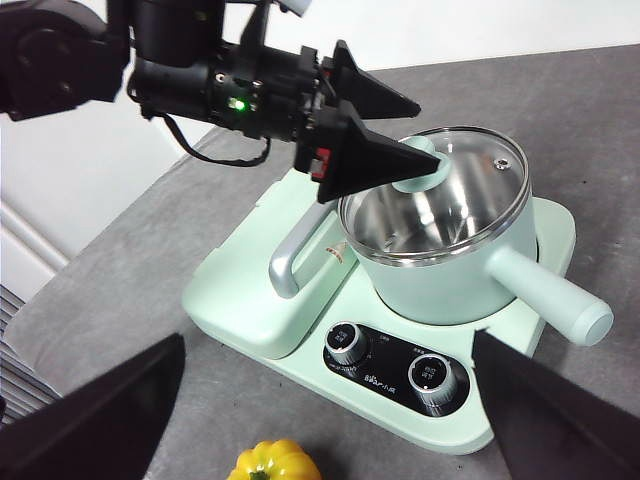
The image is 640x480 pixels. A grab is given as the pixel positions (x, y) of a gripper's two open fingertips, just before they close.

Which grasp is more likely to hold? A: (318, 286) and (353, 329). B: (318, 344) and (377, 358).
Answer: B

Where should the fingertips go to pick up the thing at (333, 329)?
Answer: [[313, 337], [387, 357]]

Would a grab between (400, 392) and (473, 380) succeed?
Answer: Yes

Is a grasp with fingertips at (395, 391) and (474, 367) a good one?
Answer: Yes

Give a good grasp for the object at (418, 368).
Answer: [[400, 386], [471, 377]]

